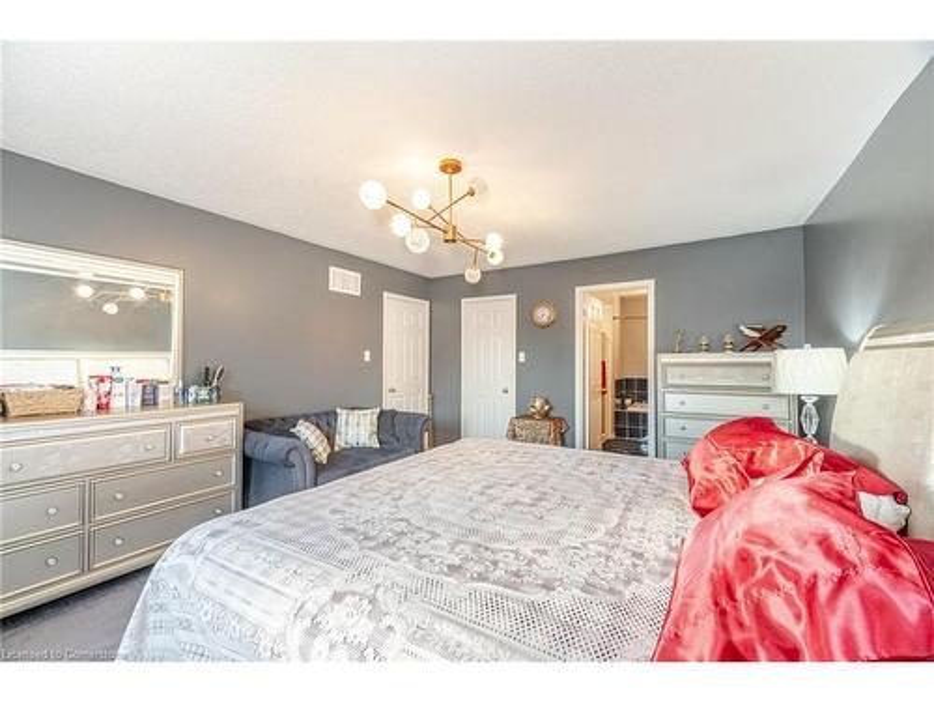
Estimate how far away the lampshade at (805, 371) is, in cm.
212.7
